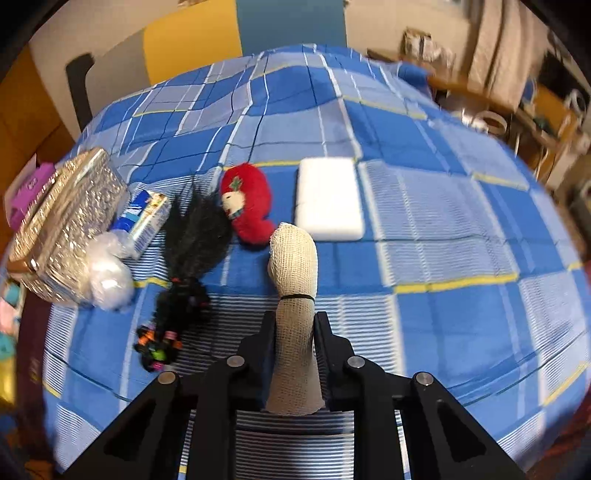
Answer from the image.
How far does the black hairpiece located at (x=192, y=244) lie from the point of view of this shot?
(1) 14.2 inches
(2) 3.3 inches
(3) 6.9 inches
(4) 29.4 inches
3
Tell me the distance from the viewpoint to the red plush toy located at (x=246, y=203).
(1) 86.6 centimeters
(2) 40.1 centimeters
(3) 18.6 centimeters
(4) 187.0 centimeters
3
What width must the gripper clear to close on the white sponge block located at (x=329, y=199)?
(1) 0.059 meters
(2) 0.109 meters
1
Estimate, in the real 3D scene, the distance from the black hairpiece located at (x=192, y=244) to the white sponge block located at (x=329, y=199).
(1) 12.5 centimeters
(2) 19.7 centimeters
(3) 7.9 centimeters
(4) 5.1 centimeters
1
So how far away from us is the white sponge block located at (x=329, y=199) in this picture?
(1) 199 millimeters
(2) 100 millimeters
1
